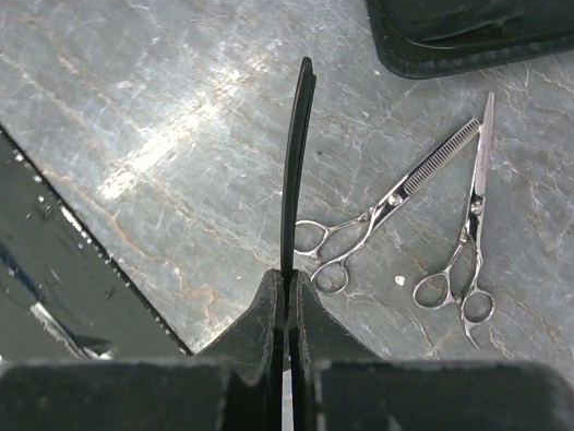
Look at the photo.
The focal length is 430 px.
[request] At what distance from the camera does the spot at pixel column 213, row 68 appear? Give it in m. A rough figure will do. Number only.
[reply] 0.28
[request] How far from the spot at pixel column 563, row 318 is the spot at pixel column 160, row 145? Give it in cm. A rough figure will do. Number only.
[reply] 30
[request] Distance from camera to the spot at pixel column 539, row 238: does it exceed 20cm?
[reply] Yes.
